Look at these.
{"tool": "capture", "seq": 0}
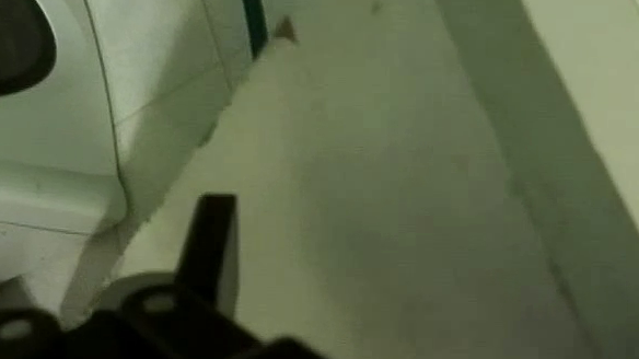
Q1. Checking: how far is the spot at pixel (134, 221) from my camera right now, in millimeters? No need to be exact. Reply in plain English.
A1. It's roughly 510 millimetres from the lens.

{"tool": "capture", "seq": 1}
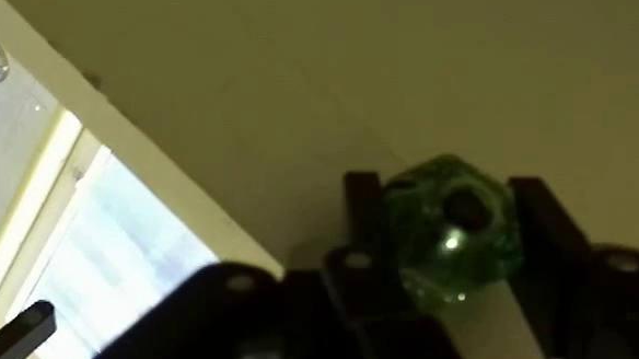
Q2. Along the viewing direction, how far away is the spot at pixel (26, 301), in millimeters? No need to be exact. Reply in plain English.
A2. Close to 1302 millimetres.

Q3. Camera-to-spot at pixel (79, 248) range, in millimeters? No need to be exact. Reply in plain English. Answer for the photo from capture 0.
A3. Roughly 527 millimetres.

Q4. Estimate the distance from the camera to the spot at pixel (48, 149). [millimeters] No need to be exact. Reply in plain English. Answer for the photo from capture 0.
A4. Its depth is about 452 millimetres.

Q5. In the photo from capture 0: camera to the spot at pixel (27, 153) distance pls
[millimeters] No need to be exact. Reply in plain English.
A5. Depth: 435 millimetres.

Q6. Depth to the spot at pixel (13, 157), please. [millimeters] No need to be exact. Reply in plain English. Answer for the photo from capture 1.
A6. I'd say 1083 millimetres.

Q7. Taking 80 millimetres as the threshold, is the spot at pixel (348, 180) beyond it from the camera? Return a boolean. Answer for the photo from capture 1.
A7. true

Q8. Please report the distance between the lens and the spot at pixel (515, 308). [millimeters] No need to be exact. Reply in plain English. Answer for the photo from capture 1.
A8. Estimated at 169 millimetres.

